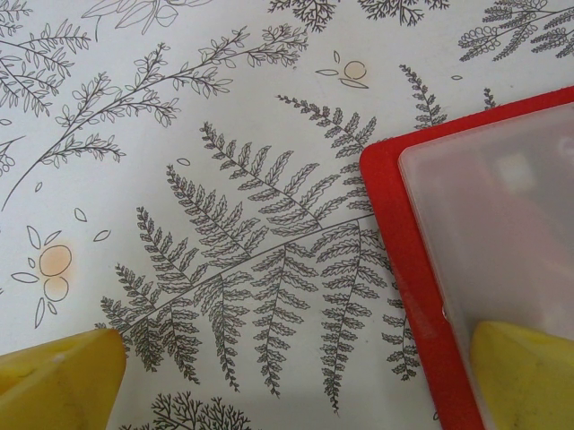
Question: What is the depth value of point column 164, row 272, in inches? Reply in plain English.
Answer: From the lens, point column 164, row 272 is about 4.6 in away.

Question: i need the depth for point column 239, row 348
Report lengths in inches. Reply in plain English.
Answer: Point column 239, row 348 has a depth from the camera of 4.3 in.

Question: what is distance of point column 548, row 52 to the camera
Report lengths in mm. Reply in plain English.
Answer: From where the picture was taken, point column 548, row 52 is about 113 mm away.

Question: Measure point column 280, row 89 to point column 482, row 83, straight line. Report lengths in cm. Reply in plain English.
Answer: The distance of point column 280, row 89 from point column 482, row 83 is about 6.8 cm.

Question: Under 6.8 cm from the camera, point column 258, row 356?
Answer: nope

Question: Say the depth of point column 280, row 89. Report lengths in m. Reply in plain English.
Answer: The z-distance from the camera to point column 280, row 89 is 0.124 m.

